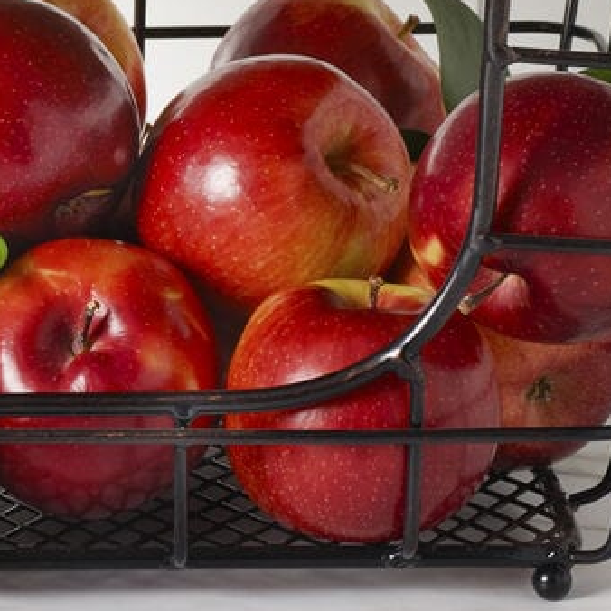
camera depth of the red apple near (6, 118): 1.067 metres
the apple near (93, 357) distance from lens: 1.048 metres
depth to point (572, 400): 1.088 metres
lens-to-point (0, 543) distance: 1.088 metres
